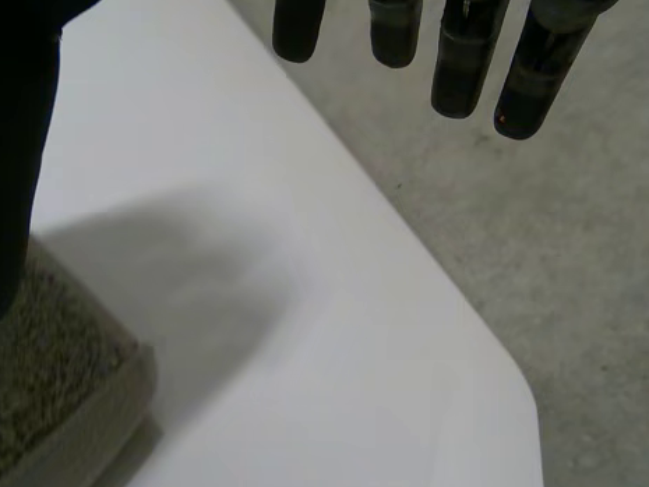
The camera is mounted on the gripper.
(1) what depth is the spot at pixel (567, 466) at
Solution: Roughly 602 mm
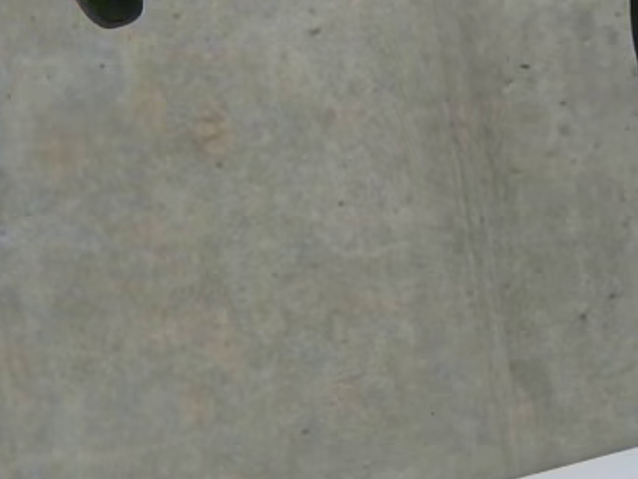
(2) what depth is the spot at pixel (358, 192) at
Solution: Roughly 697 mm
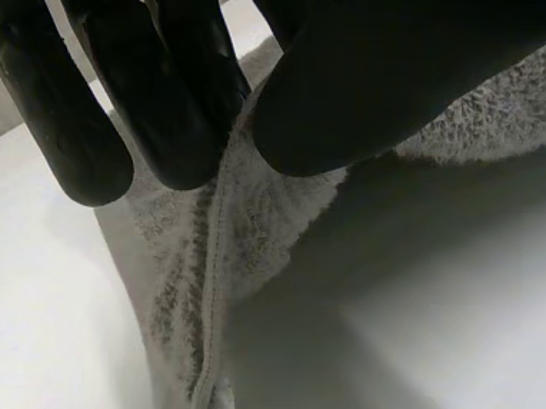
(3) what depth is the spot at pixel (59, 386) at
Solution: Roughly 250 mm
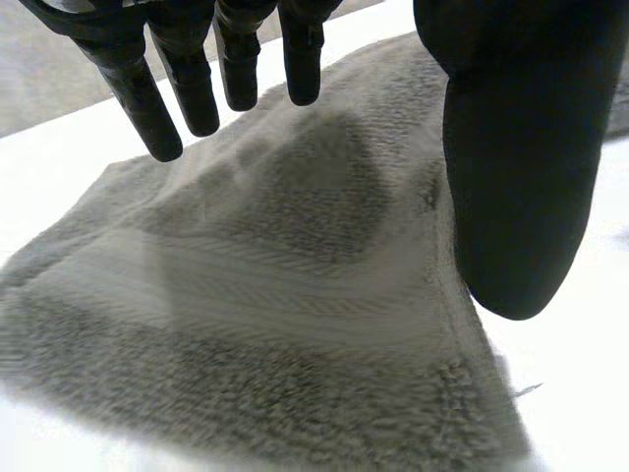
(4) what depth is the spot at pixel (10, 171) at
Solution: Roughly 437 mm
